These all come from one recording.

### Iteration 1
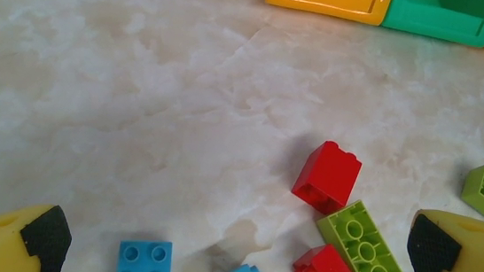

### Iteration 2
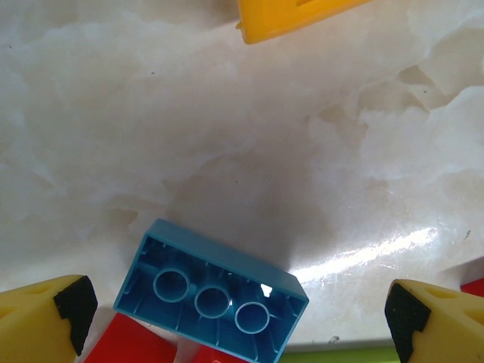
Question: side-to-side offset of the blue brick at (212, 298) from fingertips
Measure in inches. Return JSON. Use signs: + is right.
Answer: {"right_in": -0.4}

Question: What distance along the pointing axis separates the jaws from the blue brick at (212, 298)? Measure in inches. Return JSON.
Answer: {"value_in": 0.5}


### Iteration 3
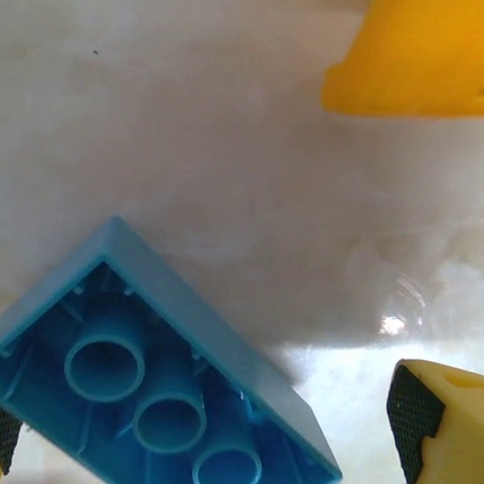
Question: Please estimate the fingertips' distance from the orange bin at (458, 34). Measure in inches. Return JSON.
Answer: {"value_in": 3.0}

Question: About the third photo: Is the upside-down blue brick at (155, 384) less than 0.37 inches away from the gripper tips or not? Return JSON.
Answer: {"value": false}

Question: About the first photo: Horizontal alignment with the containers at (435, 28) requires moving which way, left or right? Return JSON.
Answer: {"value": "right"}

